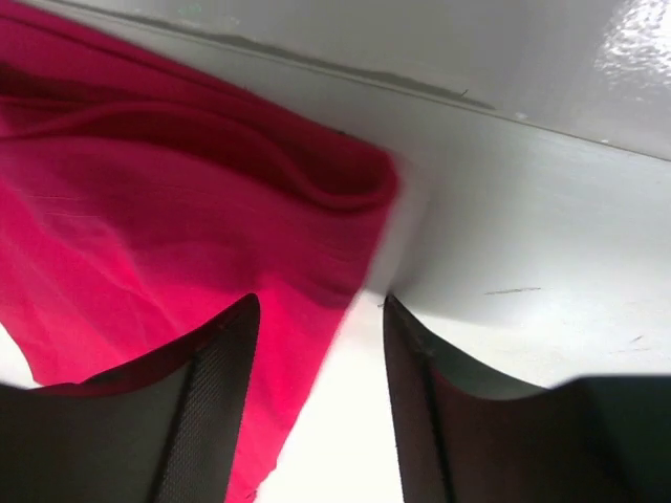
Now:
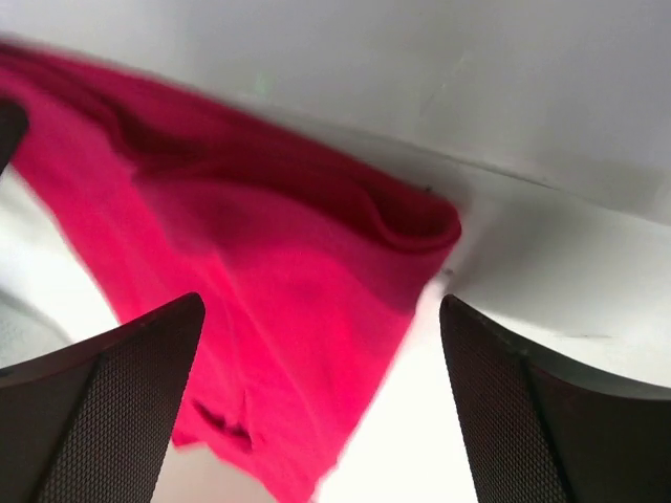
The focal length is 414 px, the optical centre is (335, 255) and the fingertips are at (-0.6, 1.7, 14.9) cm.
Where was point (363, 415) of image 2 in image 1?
[299, 413]
